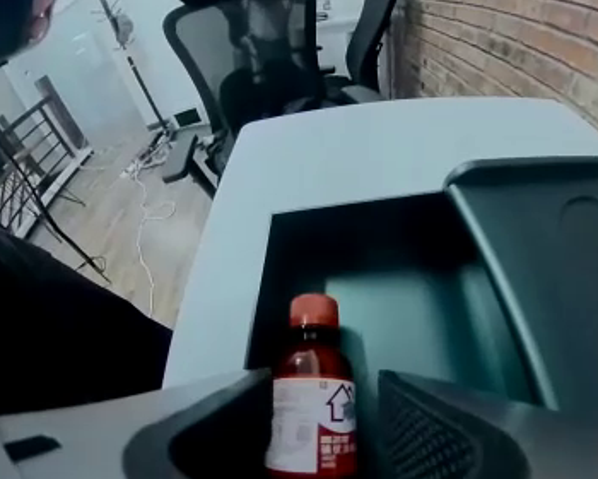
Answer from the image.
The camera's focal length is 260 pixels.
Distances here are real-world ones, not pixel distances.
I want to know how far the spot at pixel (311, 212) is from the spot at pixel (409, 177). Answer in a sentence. The estimated distance from the spot at pixel (409, 177) to the spot at pixel (311, 212) is 0.145 metres.
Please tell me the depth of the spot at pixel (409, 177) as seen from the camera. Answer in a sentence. Looking through the camera, the spot at pixel (409, 177) is about 0.255 metres away.
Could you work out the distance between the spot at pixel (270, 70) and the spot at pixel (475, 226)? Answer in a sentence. In the real scene, the spot at pixel (270, 70) and the spot at pixel (475, 226) are separated by 0.923 metres, point to point.
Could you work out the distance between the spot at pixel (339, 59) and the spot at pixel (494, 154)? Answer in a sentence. The distance from the spot at pixel (339, 59) to the spot at pixel (494, 154) is 1.625 metres.
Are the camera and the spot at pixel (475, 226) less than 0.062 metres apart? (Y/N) N
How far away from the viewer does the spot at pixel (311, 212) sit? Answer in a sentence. From where the picture was taken, the spot at pixel (311, 212) is about 0.171 metres away.
